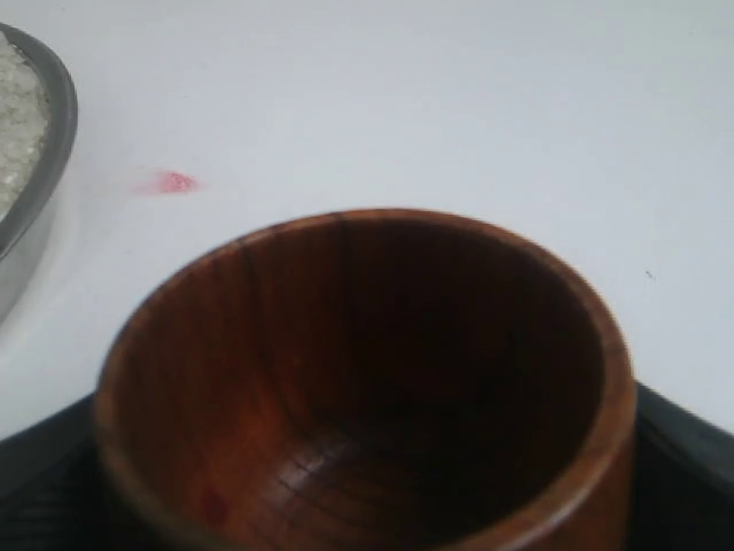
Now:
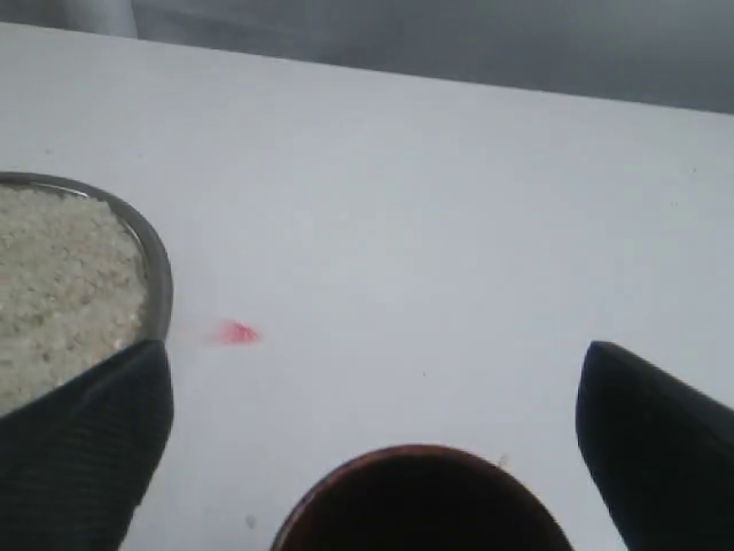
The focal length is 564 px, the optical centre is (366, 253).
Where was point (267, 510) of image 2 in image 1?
hidden
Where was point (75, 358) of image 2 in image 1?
out of view
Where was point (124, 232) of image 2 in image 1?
[23, 64]
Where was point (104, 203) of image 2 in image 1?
[1, 34]
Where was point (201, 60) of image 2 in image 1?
out of view
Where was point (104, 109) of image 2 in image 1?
out of view
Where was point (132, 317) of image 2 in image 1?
[30, 151]
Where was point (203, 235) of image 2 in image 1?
[132, 86]
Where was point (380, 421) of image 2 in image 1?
hidden
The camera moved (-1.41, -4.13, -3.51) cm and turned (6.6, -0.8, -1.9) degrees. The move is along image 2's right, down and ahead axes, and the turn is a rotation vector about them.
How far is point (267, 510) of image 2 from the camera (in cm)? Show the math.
In image 1: hidden, so can't triangulate
Depth ≈ 20.0 cm
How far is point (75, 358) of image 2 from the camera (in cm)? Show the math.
In image 1: out of view, so can't triangulate
Depth ≈ 22.0 cm
